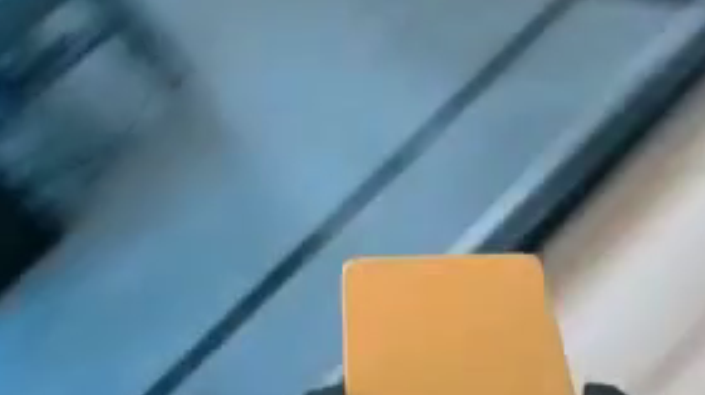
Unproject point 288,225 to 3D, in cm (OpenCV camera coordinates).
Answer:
(-16.3, 7.5, 211.4)

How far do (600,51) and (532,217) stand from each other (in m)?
1.68

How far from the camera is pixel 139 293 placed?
2255mm

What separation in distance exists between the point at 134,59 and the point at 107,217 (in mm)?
743

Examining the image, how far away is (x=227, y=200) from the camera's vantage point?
235.5 cm

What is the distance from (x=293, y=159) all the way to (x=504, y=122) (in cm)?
64.8

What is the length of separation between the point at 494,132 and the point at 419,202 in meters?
0.25

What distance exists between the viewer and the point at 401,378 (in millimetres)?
102

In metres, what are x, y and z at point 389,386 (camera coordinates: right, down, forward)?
(0.005, 0.024, 0.101)

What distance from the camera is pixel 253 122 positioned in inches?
102.74

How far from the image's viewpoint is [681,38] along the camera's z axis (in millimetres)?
427

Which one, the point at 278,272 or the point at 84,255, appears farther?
the point at 84,255

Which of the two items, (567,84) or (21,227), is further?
(21,227)

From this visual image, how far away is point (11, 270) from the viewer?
2712mm

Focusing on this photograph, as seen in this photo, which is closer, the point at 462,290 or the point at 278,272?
the point at 462,290

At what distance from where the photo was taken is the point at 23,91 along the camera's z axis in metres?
2.81

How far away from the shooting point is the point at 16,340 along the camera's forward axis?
2.41m

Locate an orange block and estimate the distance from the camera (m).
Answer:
(454, 378), 0.102 m
